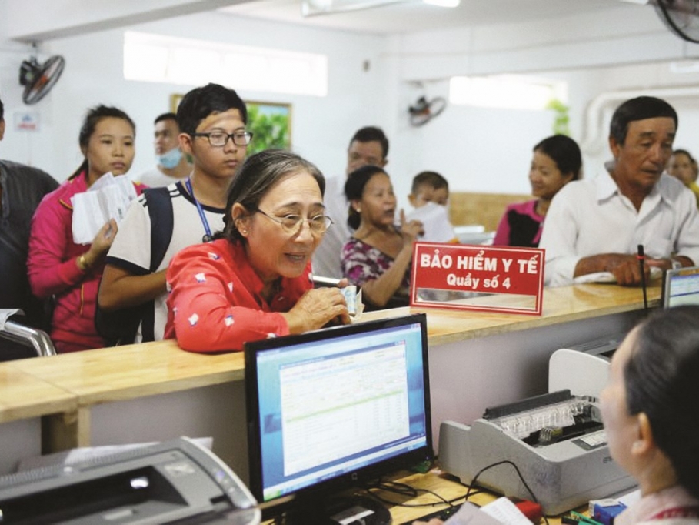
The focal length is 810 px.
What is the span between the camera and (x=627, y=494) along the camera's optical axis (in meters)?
1.87

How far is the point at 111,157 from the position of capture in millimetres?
3080

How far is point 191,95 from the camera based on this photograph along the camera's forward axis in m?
2.35

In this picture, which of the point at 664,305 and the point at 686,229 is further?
the point at 686,229

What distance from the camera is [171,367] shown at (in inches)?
61.7

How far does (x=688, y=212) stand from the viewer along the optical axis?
2990mm

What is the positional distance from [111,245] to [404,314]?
34.8 inches

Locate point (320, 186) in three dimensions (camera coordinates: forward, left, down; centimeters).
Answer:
(189, 7, -18)

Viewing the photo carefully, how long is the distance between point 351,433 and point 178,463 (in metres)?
0.49

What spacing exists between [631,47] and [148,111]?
469 cm

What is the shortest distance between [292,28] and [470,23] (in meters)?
1.93

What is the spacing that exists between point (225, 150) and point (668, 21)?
1.98m

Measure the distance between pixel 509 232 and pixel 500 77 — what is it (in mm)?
7927

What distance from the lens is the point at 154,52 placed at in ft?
25.4

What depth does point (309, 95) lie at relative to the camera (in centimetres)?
897

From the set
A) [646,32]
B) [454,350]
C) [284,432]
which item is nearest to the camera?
[284,432]

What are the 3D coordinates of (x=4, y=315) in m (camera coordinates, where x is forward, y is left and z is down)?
(2.36, 1.01, 0.15)

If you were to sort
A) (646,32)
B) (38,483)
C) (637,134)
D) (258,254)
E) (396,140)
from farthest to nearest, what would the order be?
(396,140) > (646,32) > (637,134) > (258,254) > (38,483)

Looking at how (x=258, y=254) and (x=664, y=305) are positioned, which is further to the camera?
(x=664, y=305)

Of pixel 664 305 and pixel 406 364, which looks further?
pixel 664 305

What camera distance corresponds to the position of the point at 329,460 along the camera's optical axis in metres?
1.62

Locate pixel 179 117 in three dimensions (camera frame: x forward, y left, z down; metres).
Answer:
(2.40, 0.50, -0.43)

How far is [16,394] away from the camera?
4.42ft
